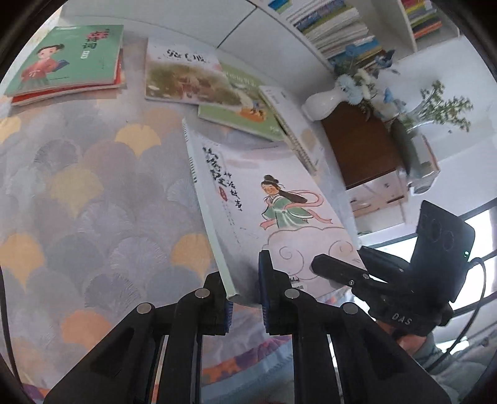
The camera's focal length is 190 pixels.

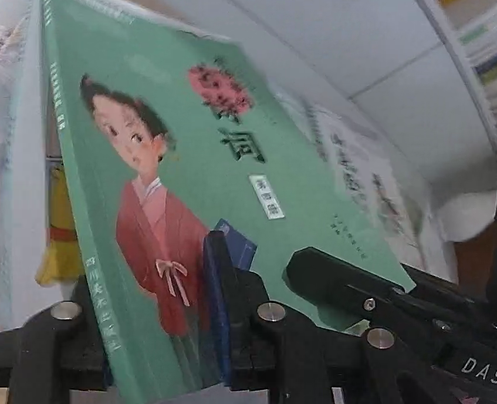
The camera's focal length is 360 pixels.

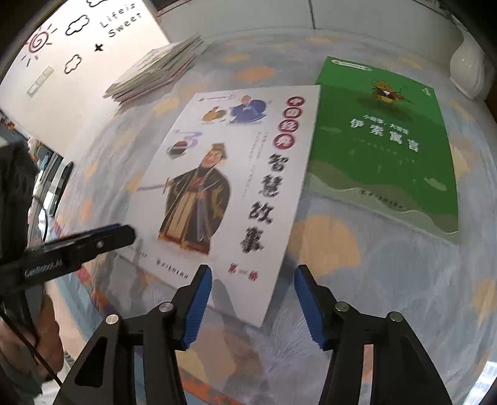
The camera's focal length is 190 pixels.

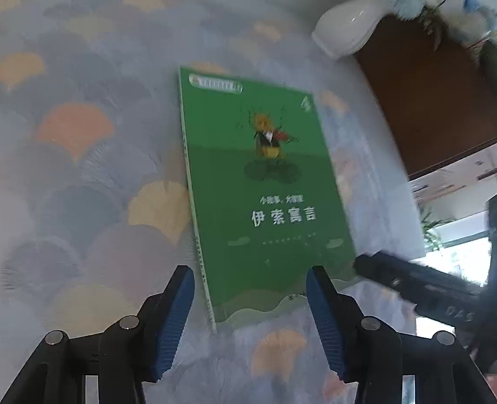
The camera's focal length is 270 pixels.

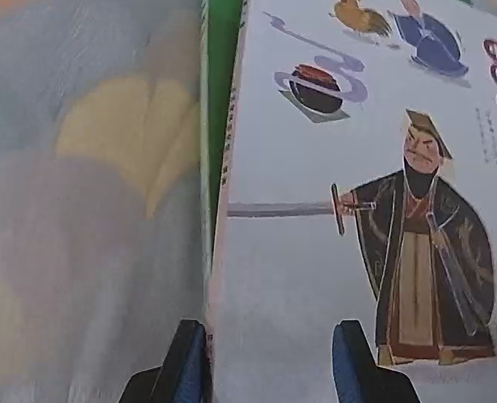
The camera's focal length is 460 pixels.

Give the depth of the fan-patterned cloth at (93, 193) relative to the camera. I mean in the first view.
140mm.
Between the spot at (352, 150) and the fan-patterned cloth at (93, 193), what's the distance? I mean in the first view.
728mm.
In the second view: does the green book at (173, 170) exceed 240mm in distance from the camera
No.
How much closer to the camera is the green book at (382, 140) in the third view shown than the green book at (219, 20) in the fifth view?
54mm.
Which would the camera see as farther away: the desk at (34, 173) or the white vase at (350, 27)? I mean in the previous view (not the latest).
The white vase.
